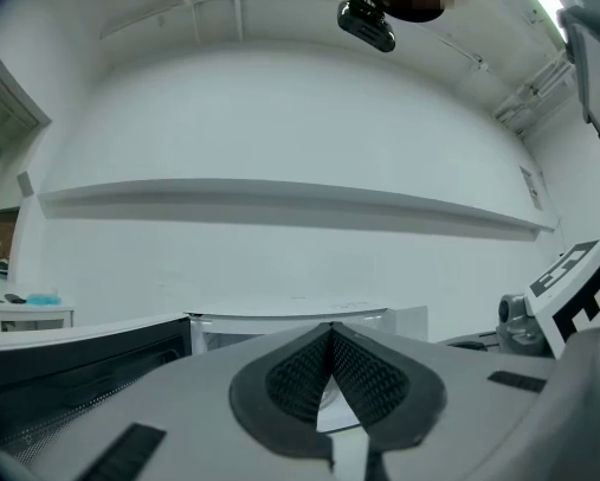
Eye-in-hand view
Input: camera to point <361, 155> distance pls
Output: 78.2 cm
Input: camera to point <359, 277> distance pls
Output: 81.2 cm
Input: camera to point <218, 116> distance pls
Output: 79.6 cm
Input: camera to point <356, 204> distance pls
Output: 89.3 cm
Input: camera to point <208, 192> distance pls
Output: 83.9 cm
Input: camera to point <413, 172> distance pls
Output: 78.4 cm
